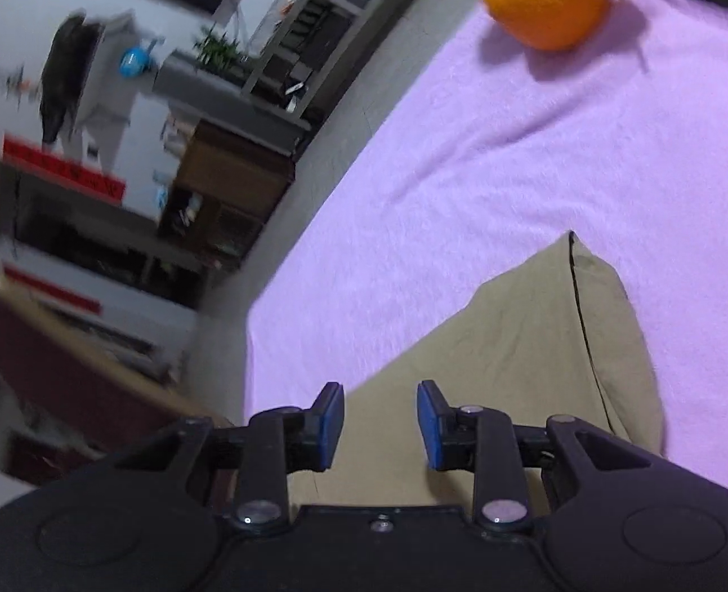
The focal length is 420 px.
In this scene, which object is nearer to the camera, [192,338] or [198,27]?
[198,27]

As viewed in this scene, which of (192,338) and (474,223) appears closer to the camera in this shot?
(474,223)

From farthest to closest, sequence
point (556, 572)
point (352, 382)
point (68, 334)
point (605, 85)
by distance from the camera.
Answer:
point (68, 334) > point (352, 382) > point (605, 85) > point (556, 572)

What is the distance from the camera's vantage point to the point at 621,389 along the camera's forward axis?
0.143m

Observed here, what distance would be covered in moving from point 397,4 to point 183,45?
3.960 feet

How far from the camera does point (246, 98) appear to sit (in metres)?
2.033

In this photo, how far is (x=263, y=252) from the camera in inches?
91.86

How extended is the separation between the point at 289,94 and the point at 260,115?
19.3cm

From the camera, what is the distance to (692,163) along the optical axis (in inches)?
5.78

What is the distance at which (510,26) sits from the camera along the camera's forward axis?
0.243 m

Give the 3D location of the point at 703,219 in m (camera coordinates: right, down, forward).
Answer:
(0.149, -0.034, 0.138)

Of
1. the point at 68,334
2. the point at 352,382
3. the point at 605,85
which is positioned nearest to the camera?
the point at 605,85

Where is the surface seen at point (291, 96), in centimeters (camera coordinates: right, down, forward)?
(-40.9, -109.7, 210.5)

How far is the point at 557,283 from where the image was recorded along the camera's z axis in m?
0.183

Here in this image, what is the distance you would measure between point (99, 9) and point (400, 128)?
243.2 cm

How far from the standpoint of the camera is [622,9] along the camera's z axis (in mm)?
193

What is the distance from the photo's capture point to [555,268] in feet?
0.609

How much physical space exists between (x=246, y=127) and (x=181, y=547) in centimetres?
241.4

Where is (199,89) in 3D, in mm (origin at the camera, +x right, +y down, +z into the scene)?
(-907, -1111, 1957)

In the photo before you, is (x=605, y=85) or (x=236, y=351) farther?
(x=236, y=351)

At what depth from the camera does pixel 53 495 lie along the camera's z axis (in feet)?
0.168

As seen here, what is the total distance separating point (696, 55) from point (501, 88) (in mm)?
167

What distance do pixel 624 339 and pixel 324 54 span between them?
2238mm
